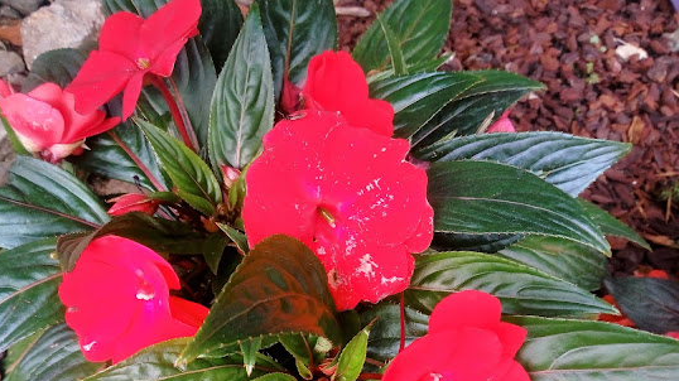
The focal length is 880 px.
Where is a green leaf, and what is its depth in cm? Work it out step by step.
Position in the image: (535, 155)
Edges: (427, 148), (626, 153)
Apparent size = sqrt((626 - 427)^2 + (153 - 148)^2) = 199 px
Actual size ≈ 7.8 cm
Distance from the camera = focal length * actual size / apparent size = 880 * 7.8 / 199 = 34.5 cm
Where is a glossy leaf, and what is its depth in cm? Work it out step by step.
Position in the image: (496, 283)
Edges: (413, 273), (612, 308)
Apparent size = sqrt((612 - 413)^2 + (308 - 273)^2) = 202 px
Actual size ≈ 6.9 cm
Distance from the camera = focal length * actual size / apparent size = 880 * 6.9 / 202 = 30.1 cm
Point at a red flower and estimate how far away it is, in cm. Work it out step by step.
Position in the image: (341, 202)
Edges: (268, 134), (412, 270)
Apparent size = sqrt((412 - 268)^2 + (270 - 134)^2) = 198 px
Actual size ≈ 6.3 cm
Distance from the camera = focal length * actual size / apparent size = 880 * 6.3 / 198 = 28.0 cm
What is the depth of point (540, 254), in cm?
40.3
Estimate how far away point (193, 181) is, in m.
0.332
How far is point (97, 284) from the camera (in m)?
0.292
